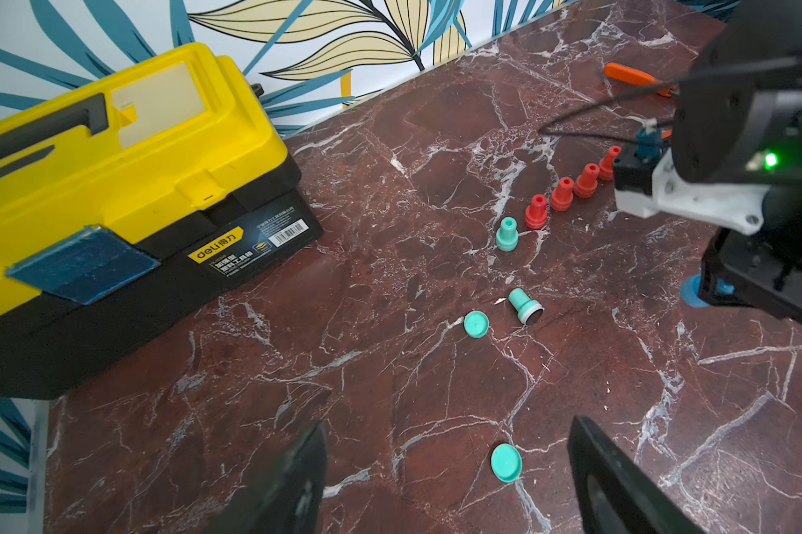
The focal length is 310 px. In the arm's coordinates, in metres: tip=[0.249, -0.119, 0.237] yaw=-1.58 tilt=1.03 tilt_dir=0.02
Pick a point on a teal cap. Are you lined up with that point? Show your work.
Teal cap: pixel (505, 463)
Spot straight below the gripper: (461, 453)
Offset right in the picture ≈ 0.038 m
Offset up in the picture ≈ -0.008 m
Picture right, in the arm's axes = (cos(yaw), sin(yaw)) = (cos(-1.58), sin(-1.58)) = (-0.009, -1.000)
Picture up, in the arm's axes = (-sin(yaw), cos(yaw)) = (1.000, -0.009)
Move = offset right × picture right + offset up × picture up = 0.038 × (-0.009, -1.000) + (-0.008) × (1.000, -0.009) = (-0.008, -0.038) m
Goal = tip + move = (0.249, -0.119) + (-0.008, -0.038) = (0.241, -0.157) m
Distance to move = √((-0.008)² + (-0.038)²) = 0.039 m
Lined up (within 0.02 m)? 0.039 ≥ 0.02, so no
